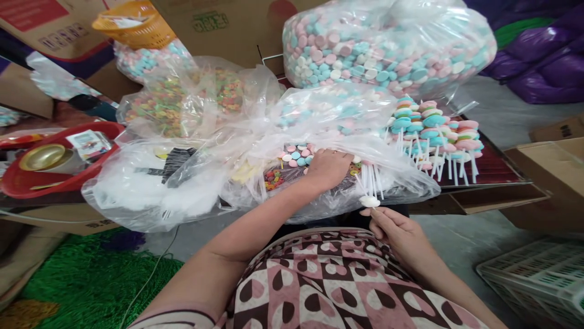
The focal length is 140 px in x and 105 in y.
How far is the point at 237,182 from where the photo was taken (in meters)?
0.364

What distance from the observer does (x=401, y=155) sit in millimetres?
286

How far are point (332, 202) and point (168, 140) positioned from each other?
40.7cm

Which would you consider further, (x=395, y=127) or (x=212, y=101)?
(x=212, y=101)

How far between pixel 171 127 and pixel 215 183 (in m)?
0.340

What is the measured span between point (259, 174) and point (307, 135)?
0.541ft

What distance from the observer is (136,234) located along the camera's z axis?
0.973 m

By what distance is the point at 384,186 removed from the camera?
0.305 metres

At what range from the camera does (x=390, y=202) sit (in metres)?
0.345

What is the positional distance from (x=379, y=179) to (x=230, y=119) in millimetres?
490

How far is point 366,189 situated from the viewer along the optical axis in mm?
308

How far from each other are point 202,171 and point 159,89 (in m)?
0.406

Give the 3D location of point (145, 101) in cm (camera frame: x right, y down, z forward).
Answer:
(-43.9, -25.3, 43.3)

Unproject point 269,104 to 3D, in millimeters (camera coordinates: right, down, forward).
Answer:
(-58, -219, 392)

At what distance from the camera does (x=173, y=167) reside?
1.042ft

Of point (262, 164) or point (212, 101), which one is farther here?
point (212, 101)

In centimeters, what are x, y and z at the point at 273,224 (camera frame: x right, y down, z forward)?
(-2.8, 13.4, 24.2)

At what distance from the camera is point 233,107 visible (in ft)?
1.595

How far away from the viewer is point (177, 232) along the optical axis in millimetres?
939

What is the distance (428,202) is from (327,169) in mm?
649
